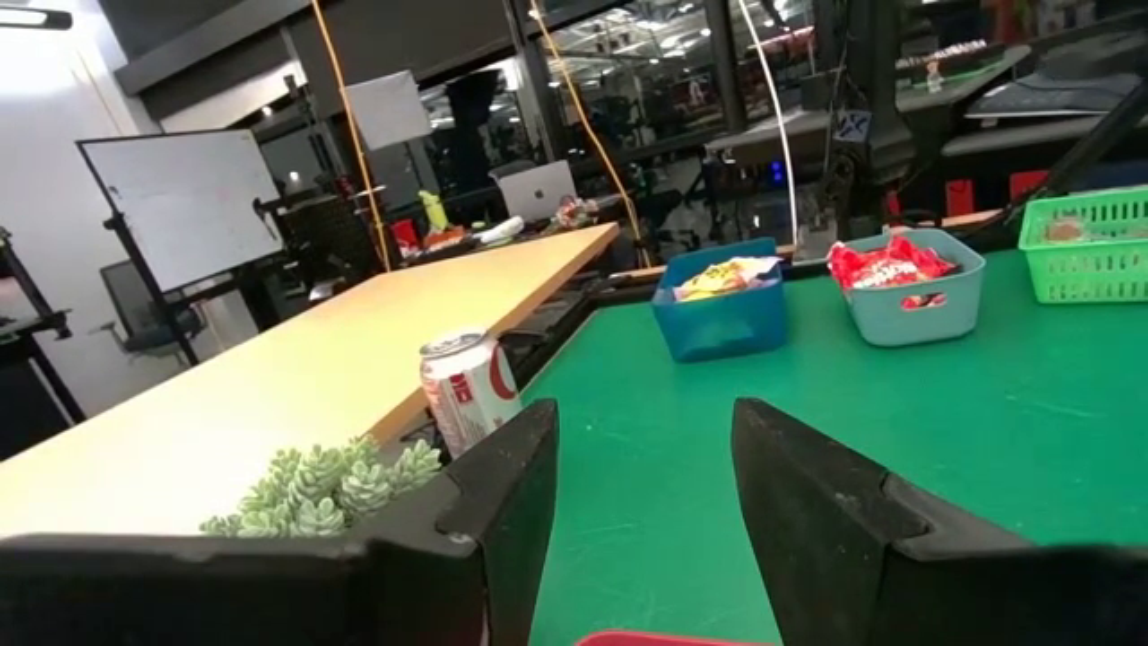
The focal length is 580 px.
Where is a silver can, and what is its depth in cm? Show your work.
Pixel: (469, 379)
Opposite edges: (431, 405), (510, 371)
Size in the image = √((510 − 431)² + (405 − 371)²) = 86 px
True size ≈ 6.3 cm
Distance from the camera = focal length × true size ÷ size in the image = 580 × 6.3 ÷ 86 = 42.5 cm
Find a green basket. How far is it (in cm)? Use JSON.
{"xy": [1089, 270], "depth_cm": 45.9}
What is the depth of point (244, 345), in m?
1.175
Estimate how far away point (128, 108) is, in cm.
309.1
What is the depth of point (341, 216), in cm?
221.1
